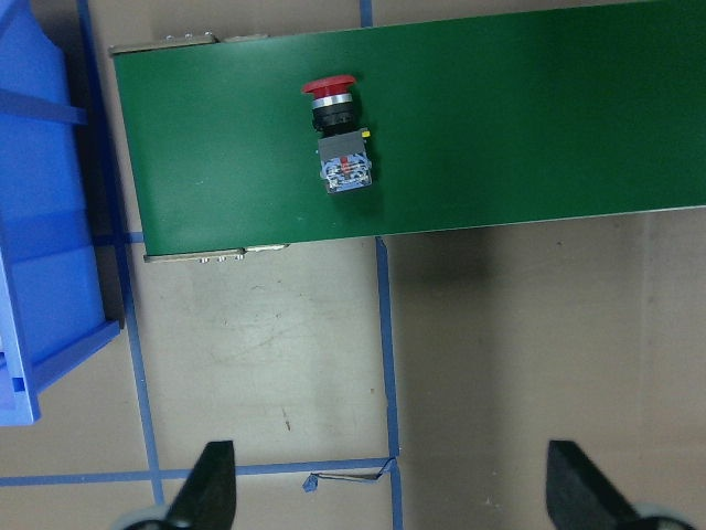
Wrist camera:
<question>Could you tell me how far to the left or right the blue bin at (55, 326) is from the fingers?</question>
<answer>9.7 in left</answer>
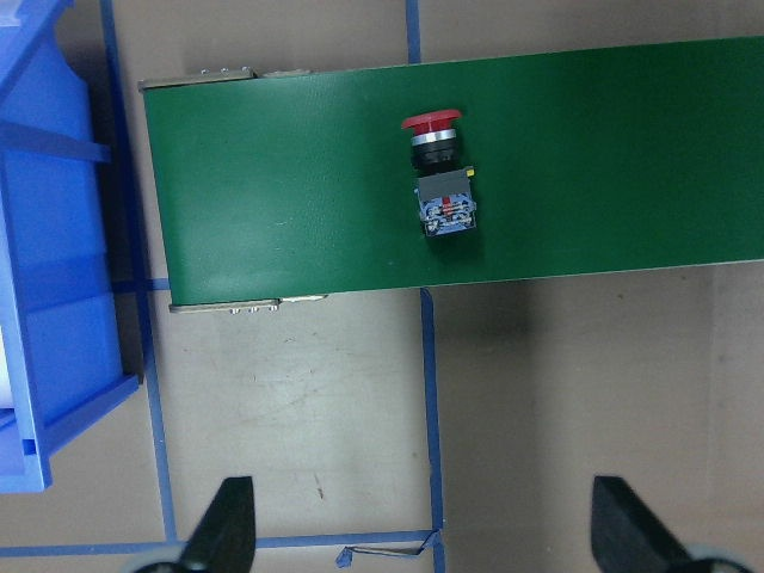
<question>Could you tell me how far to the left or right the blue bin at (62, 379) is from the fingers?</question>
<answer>9.3 in left</answer>
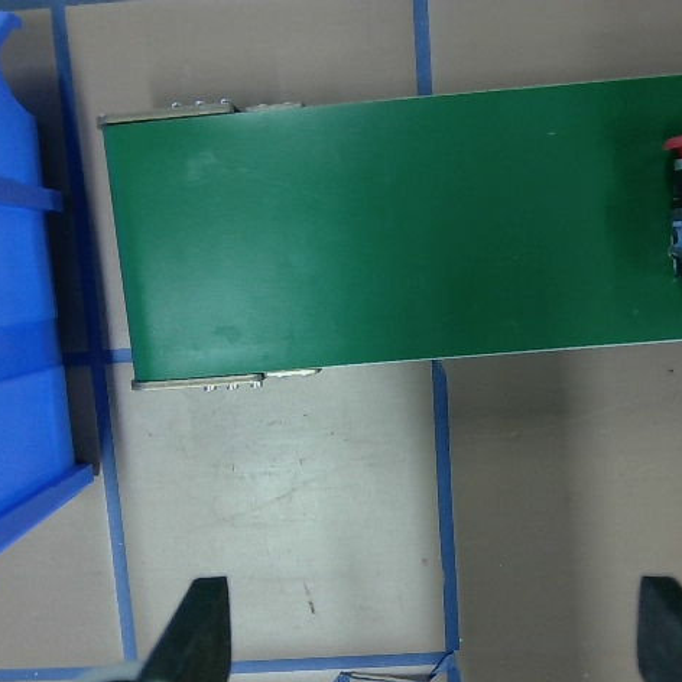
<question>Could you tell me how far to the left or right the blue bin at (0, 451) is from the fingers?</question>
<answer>9.3 in left</answer>
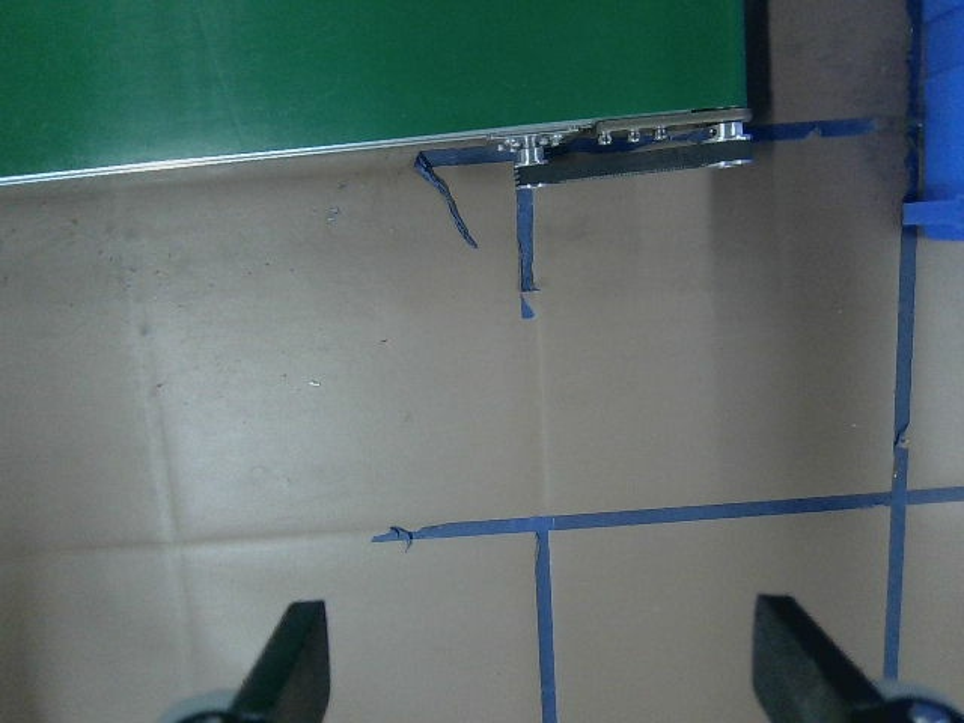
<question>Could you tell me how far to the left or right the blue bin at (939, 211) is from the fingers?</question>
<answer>9.5 in right</answer>
